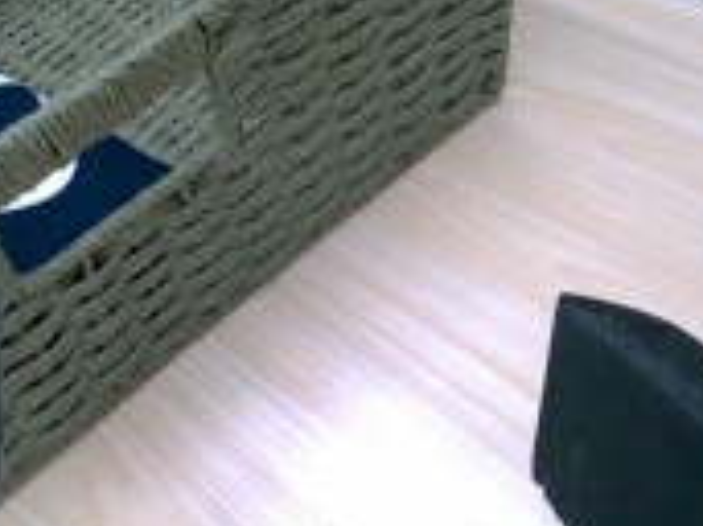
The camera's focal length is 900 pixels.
### Does this frame include the basket?
yes

